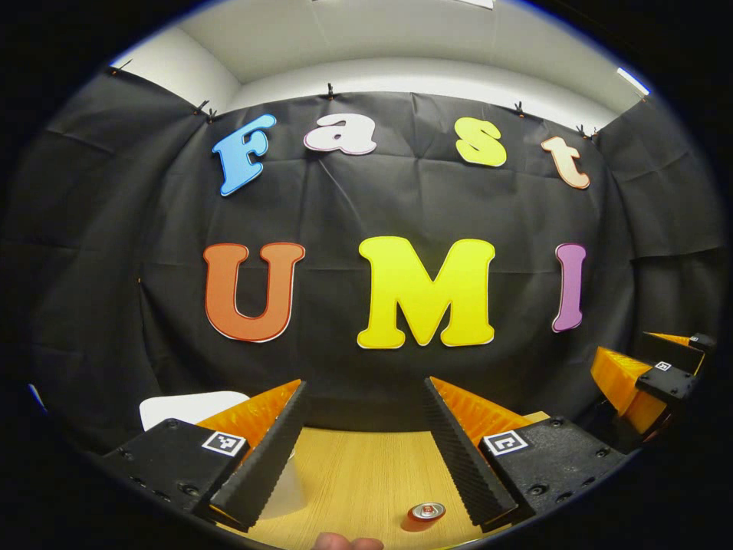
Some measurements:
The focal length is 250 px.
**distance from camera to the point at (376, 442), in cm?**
50.9 centimeters

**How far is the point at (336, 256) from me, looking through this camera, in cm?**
56.0 centimeters

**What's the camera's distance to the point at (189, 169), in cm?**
61.8 centimeters

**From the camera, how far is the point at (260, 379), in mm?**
526 millimeters

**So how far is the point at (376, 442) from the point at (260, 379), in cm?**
35.9 centimeters

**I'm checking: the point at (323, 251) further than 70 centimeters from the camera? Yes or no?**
no

